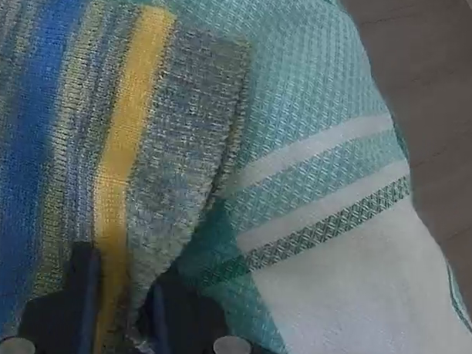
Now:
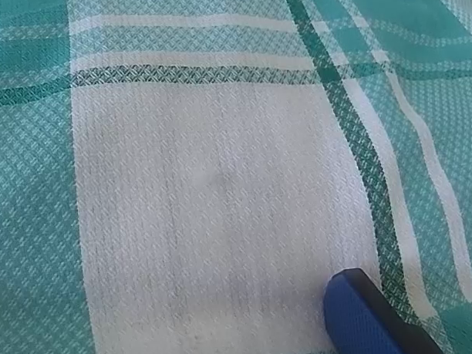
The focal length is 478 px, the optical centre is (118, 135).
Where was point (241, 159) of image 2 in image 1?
out of view
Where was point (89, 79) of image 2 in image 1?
out of view
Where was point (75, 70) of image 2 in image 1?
out of view
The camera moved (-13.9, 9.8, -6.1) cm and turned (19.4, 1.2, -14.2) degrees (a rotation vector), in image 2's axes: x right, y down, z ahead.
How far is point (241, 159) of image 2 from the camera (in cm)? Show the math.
In image 1: out of view, so can't triangulate
Estimated depth ≈ 11.5 cm
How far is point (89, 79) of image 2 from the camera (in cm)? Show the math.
In image 1: out of view, so can't triangulate
Estimated depth ≈ 12.9 cm
